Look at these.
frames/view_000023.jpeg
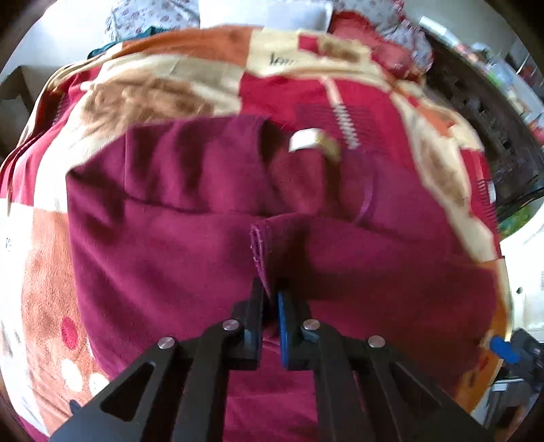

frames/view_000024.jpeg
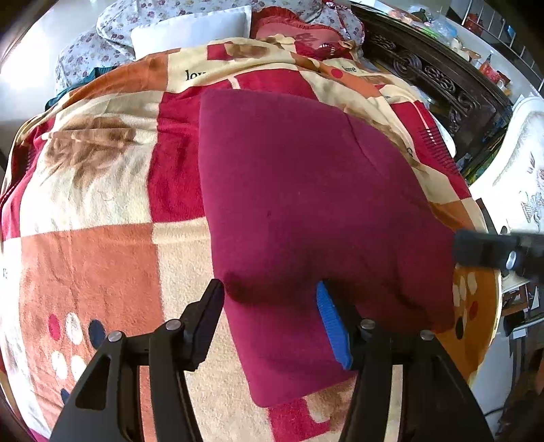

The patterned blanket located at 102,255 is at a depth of 164 millimetres.
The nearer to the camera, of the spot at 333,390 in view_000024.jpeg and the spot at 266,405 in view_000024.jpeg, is the spot at 266,405 in view_000024.jpeg.
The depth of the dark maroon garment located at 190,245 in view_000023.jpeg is 125 millimetres.
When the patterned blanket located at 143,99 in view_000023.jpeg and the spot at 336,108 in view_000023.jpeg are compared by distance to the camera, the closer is the patterned blanket located at 143,99 in view_000023.jpeg.
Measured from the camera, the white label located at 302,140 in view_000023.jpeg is 167 millimetres away.
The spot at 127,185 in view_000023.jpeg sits 124 millimetres from the camera.
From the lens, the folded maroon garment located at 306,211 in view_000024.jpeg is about 124 millimetres away.
